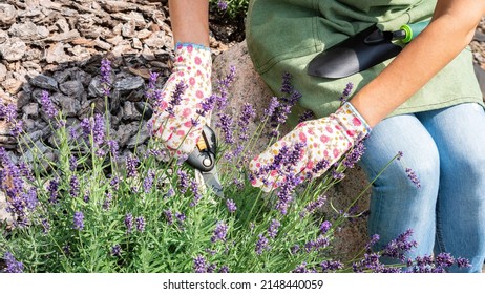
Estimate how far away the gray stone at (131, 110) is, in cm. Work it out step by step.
Edge pixels: (131, 101), (131, 120)
Real size ≈ 7.8 cm
Apparent size = 120 - 101 = 19 px
Focal length ≈ 690 px
Distance = focal length · real size / apparent size = 690 · 7.8 / 19 = 283.3 cm
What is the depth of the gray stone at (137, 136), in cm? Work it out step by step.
Edge pixels: (147, 125), (126, 147)
Real size ≈ 12.6 cm
Apparent size = √((147 - 126)² + (147 - 125)²) = 30 px
Distance = focal length · real size / apparent size = 690 · 12.6 / 30 = 289.8 cm
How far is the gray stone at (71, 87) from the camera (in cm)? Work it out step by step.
Edge pixels: (59, 88), (84, 88)
Real size ≈ 10.8 cm
Apparent size = 84 - 59 = 25 px
Distance = focal length · real size / apparent size = 690 · 10.8 / 25 = 298.1 cm
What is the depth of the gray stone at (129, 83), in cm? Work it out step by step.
Edge pixels: (114, 85), (144, 81)
Real size ≈ 13.3 cm
Apparent size = √((144 - 114)² + (85 - 81)²) = 30 px
Distance = focal length · real size / apparent size = 690 · 13.3 / 30 = 305.9 cm
